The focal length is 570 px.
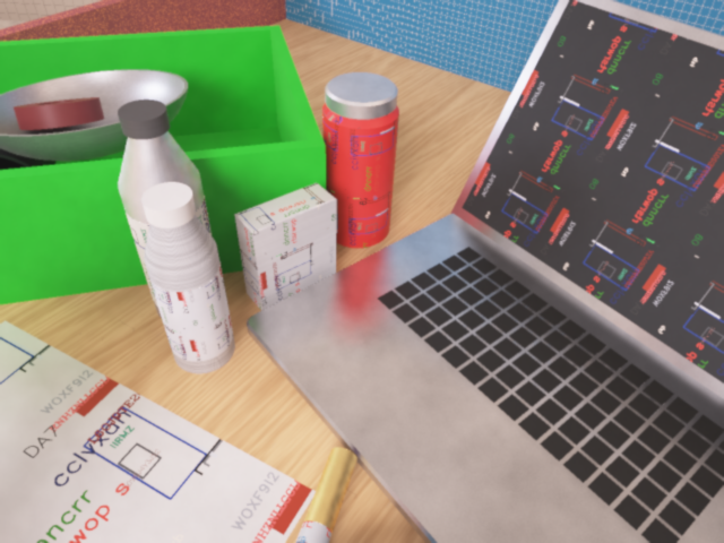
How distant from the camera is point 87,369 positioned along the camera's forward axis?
0.433 m

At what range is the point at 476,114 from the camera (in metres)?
0.748

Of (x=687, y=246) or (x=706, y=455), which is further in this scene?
(x=687, y=246)

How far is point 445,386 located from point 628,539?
0.146 m

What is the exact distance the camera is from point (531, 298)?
48.6 cm

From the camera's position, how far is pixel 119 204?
0.442 m

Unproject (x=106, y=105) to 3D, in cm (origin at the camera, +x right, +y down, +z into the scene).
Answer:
(-25.7, -16.7, 57.5)

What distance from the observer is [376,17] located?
34.18 inches

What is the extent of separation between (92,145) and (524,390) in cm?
38.1

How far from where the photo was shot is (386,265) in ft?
1.679

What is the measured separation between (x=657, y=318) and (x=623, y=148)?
0.450ft

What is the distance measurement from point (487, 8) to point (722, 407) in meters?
0.572

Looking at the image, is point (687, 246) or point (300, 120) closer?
point (687, 246)

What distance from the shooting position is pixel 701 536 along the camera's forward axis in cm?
34.4

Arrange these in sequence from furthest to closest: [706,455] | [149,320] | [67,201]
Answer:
[149,320], [67,201], [706,455]

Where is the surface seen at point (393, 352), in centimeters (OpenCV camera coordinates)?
(2.4, 6.2, 43.9)

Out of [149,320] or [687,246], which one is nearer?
[687,246]

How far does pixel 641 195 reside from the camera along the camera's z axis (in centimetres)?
45.1

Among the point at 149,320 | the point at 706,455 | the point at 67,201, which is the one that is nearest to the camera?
the point at 706,455

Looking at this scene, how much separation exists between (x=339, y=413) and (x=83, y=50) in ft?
1.538

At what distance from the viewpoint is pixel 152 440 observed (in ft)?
1.285

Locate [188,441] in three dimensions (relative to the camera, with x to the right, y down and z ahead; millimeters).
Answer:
(-119, 117, 392)

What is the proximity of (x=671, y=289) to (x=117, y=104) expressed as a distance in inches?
21.06
